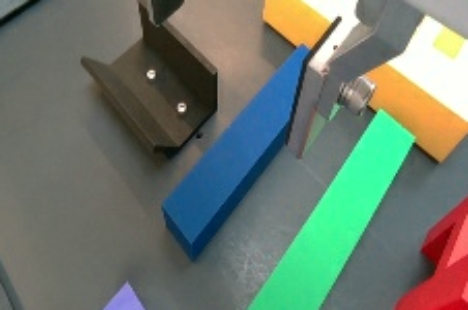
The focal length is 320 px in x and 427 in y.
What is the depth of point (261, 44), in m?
0.39
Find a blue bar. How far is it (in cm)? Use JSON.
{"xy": [251, 149], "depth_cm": 28.8}
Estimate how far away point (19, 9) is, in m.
0.42
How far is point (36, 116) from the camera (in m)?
0.35
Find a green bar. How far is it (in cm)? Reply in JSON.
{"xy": [338, 240], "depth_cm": 25.3}
